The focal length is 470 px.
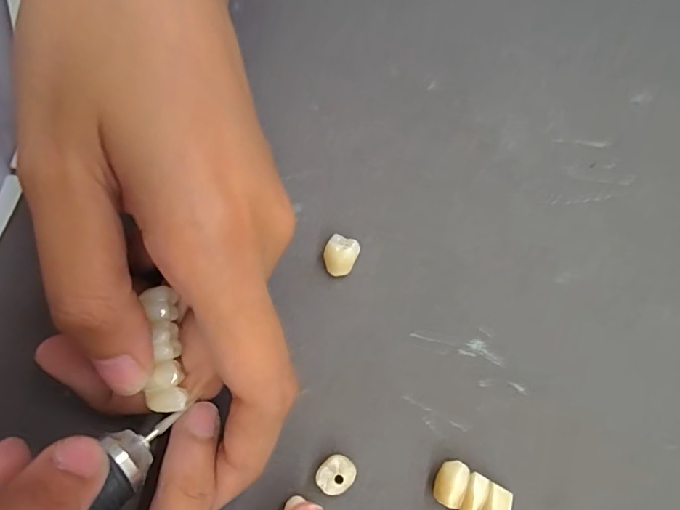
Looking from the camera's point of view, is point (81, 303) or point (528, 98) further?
point (528, 98)

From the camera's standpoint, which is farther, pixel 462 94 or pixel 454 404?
pixel 462 94

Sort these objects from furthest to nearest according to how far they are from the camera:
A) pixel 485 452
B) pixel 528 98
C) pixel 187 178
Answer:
pixel 528 98 → pixel 485 452 → pixel 187 178

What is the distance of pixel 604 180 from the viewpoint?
0.520ft

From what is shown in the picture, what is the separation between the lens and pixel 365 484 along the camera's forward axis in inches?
5.27

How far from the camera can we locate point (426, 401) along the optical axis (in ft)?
0.449

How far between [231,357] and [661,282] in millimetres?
132

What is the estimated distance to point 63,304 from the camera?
0.104 m

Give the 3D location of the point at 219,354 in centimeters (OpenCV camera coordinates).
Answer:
(-2.7, 2.3, 10.7)

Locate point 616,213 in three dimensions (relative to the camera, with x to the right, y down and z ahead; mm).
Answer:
(91, -14, 155)

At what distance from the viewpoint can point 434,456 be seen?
0.442 ft

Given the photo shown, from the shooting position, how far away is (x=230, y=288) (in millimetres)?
104

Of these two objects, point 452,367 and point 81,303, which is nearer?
point 81,303

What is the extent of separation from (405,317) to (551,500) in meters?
0.064

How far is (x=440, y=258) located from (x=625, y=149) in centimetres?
7.6

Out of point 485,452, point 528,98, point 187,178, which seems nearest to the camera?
point 187,178

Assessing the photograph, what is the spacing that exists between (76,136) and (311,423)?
9.6cm

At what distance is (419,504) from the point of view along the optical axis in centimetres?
13.2

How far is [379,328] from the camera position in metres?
0.145

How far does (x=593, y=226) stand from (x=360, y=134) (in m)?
0.084

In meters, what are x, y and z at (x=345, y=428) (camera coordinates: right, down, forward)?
(0.002, 0.051, 0.137)

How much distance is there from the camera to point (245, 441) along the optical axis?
115 millimetres
